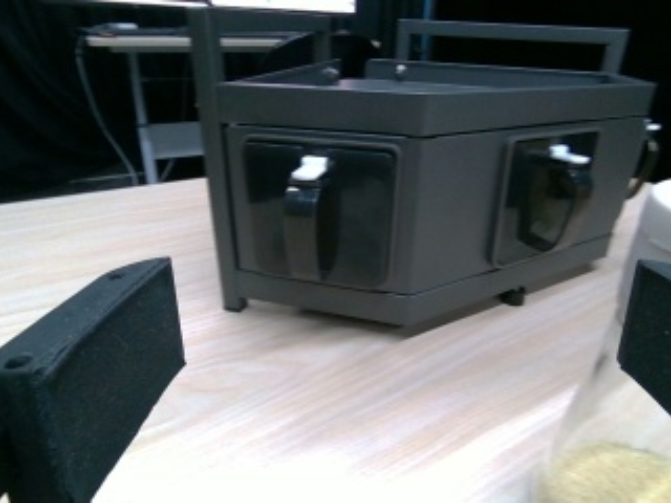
The point at (152, 168) is less than 1 m from camera, true? Yes or no? No
what is distance of the point at (359, 219) to the camera
Measure in meters. ~0.23 m
Which is the more distant of the point at (200, 162) and the point at (47, 97)? The point at (200, 162)
Would you say the point at (84, 122) sits under 1 m away from the camera? Yes or no? No
camera to the point at (15, 63) distance pls
Measure in meters. ~1.81 m
How far back from the lens is the point at (196, 286) in meters? ~0.30 m
